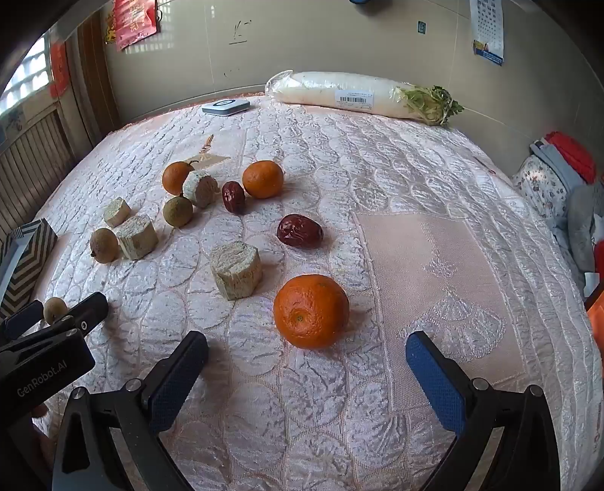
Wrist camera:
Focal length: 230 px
1. How far is the orange located at column 311, row 311 from where the picture was taken? Tell me briefly.
0.090 m.
2. What's the range from the camera to the spot at pixel column 380, row 178? Tell me briefly.
About 0.204 m.
3. What's the camera's distance to the spot at pixel column 429, row 399? Tell me briefly.
0.069 m from the camera.
